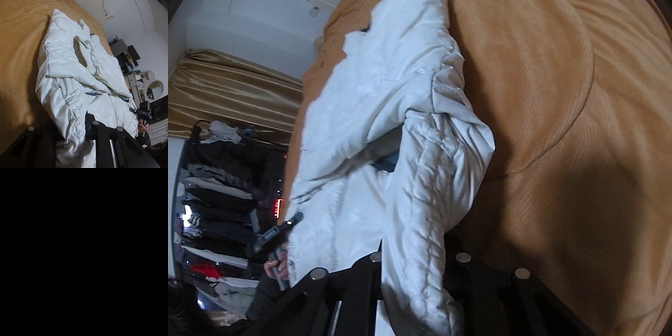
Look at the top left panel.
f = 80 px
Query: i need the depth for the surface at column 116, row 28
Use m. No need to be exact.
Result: 1.6
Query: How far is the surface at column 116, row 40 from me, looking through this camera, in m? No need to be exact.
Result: 2.0
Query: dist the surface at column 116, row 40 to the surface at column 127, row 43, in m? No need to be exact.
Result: 0.5
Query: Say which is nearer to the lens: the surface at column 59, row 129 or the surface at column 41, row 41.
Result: surface at column 59, row 129
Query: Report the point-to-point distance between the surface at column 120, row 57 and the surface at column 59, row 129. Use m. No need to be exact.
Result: 2.2
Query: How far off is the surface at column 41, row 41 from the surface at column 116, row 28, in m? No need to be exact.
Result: 2.3
